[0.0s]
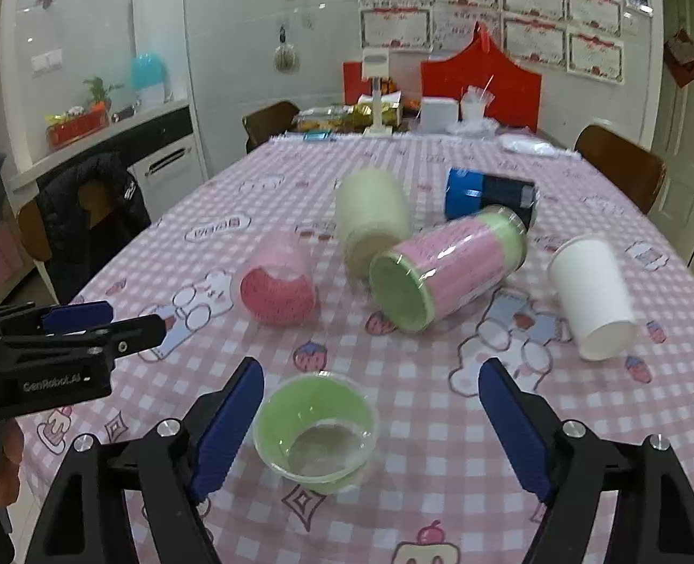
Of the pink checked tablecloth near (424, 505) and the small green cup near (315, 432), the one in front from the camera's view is the pink checked tablecloth.
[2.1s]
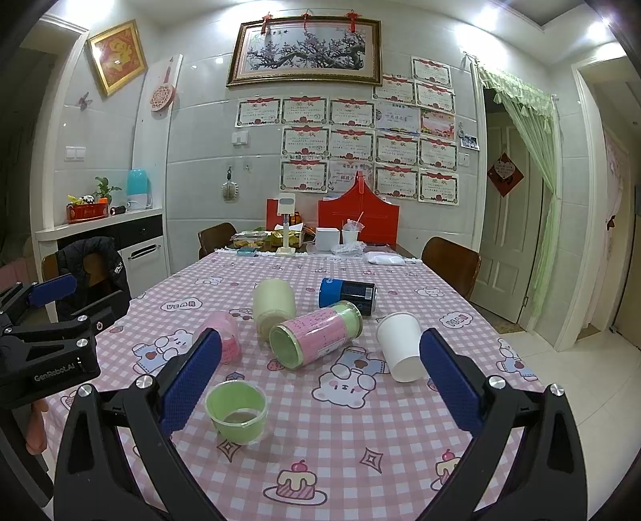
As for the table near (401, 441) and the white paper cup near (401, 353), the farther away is the white paper cup.
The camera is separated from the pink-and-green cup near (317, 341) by 320mm.
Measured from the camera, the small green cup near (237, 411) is 236mm away.
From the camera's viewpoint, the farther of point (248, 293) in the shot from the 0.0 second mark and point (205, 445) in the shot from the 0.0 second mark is point (248, 293) in the shot from the 0.0 second mark.
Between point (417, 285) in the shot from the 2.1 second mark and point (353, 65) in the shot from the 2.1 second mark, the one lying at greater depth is point (353, 65) in the shot from the 2.1 second mark.
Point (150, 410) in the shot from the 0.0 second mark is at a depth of 209mm.
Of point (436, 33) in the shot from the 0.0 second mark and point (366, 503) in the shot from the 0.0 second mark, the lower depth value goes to point (366, 503) in the shot from the 0.0 second mark.
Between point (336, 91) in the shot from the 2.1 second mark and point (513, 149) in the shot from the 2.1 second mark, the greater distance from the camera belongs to point (513, 149) in the shot from the 2.1 second mark.
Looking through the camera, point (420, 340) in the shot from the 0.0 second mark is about 252mm away.
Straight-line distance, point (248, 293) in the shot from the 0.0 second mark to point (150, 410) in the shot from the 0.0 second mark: 127mm.
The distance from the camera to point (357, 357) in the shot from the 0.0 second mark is 245mm.
